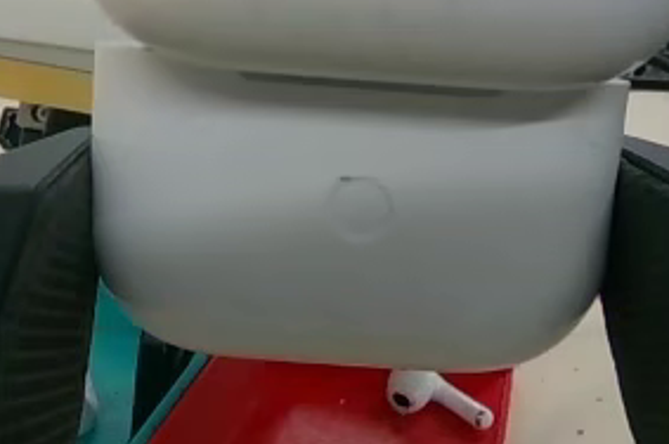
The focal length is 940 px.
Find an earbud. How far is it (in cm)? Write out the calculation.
Position in the image: (412, 388)
Edges: (389, 387), (482, 405)
Size in the image = √((482 - 389)² + (405 - 387)²) = 95 px
Physical size ≈ 3.2 cm
Distance = focal length · physical size / size in the image = 940 · 3.2 / 95 = 31.7 cm
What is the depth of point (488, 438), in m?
0.316
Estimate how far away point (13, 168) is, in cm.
8.6
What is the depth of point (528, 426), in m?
0.340
